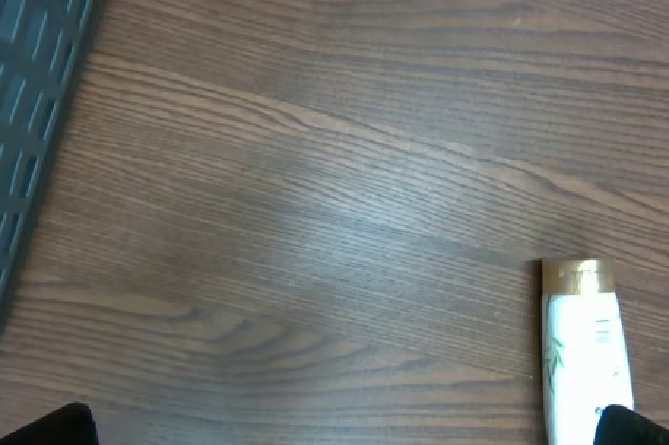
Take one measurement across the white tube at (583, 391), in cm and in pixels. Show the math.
Real span ≈ 6.1 cm
Edges: (543, 393), (631, 390)
Span in the image = sqrt((631 - 543)^2 + (393 - 390)^2) = 88 px
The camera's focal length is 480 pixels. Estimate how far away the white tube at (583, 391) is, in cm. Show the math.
Depth = focal length * real span / span in the image = 480 * 6.1 / 88 = 33.3 cm
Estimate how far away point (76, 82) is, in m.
0.324
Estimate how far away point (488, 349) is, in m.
0.366
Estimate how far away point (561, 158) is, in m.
0.364
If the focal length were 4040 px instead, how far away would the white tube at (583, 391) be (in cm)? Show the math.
Depth = focal length * real span / span in the image = 4040 * 6.1 / 88 = 280.0 cm
